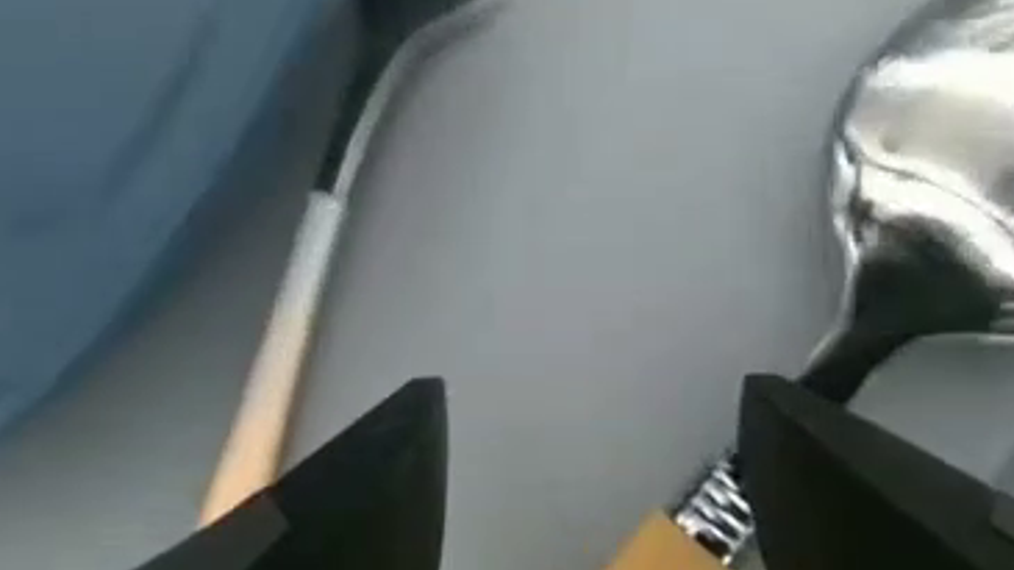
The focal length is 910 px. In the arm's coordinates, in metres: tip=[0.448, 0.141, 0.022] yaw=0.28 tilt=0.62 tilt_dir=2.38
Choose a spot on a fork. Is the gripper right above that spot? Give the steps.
Fork: at (351, 115)
Going straight down, the gripper lands at: (632, 414)
Offset right in the image ≈ -0.045 m
Offset up in the image ≈ 0.048 m
Image right, in the arm's axes = (cos(yaw), sin(yaw)) = (cos(0.28), sin(0.28)) = (0.961, 0.276)
Image up, in the arm's axes = (-sin(yaw), cos(yaw)) = (-0.276, 0.961)
Move = offset right × image right + offset up × image up = -0.045 × (0.961, 0.276) + 0.048 × (-0.276, 0.961) = (-0.056, 0.034) m
New position = tip + move = (0.448, 0.141) + (-0.056, 0.034) = (0.392, 0.175) m
Distance to move = √((-0.056)² + 0.034²) = 0.066 m
Lined up (within 0.02 m)? 0.066 ≥ 0.02, so no
